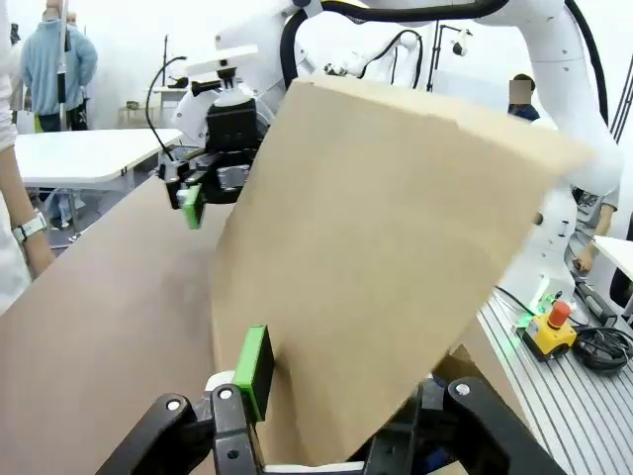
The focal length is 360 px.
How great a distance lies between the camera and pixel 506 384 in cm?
33.2

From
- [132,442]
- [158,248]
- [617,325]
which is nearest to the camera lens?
[132,442]

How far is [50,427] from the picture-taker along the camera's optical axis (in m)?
0.212

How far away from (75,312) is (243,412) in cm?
35.6

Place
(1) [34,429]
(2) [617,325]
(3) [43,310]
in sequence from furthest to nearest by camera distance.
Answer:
(2) [617,325] > (3) [43,310] > (1) [34,429]

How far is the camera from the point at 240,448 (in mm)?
83

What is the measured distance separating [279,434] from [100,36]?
4619 millimetres

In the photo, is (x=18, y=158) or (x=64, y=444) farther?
(x=18, y=158)

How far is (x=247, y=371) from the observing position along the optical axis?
0.400 feet

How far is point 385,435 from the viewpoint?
0.281 ft

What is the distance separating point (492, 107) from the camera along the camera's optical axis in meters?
2.011

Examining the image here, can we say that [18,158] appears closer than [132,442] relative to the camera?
No

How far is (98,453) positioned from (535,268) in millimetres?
760

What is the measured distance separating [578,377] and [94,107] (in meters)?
4.792

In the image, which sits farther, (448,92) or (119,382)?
(448,92)

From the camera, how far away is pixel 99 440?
219 millimetres

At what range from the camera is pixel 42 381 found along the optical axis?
0.250 metres

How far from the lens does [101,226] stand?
522mm

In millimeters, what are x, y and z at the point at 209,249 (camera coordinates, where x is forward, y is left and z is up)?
(506, 158, -10)

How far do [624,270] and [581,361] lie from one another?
1.343ft

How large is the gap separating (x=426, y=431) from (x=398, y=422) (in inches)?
0.58

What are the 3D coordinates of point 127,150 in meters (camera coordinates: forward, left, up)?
(0.914, 0.551, 0.267)

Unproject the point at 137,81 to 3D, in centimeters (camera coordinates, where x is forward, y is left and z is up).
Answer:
(345.8, 205.7, 184.6)
